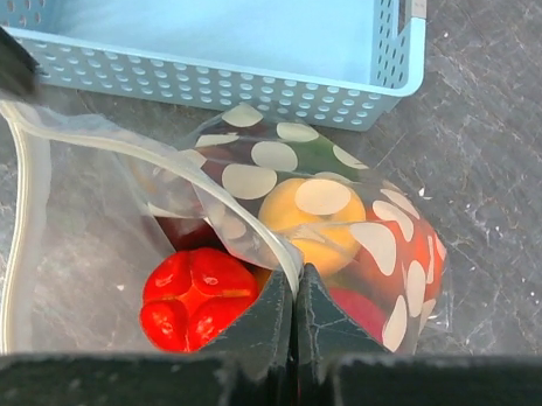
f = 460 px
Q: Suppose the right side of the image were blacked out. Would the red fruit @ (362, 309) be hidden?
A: yes
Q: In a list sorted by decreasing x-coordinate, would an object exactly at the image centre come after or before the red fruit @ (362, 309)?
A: after
